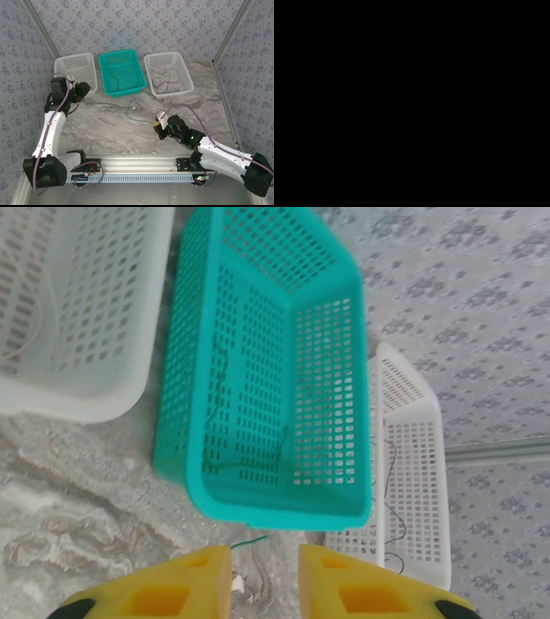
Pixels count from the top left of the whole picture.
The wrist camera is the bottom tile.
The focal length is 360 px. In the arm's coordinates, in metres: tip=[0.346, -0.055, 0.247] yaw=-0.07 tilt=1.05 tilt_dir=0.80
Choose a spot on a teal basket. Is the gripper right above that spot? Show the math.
Teal basket: pixel (329, 336)
Spot straight below the gripper: (9, 543)
Gap right in the picture ≈ 0.309 m
Gap up in the picture ≈ 0.264 m
Picture right, in the arm's axes = (cos(yaw), sin(yaw)) = (cos(-0.07), sin(-0.07)) = (0.998, -0.070)
Picture up, in the arm's axes = (-sin(yaw), cos(yaw)) = (0.070, 0.998)
Move = gap right × picture right + gap up × picture up = 0.309 × (0.998, -0.070) + 0.264 × (0.070, 0.998) = (0.327, 0.242) m
Target = tip + move = (0.346, -0.055) + (0.327, 0.242) = (0.673, 0.187) m
Length of the move = √(0.327² + 0.242²) = 0.407 m
Lined up (within 0.02 m)? 0.407 ≥ 0.02, so no
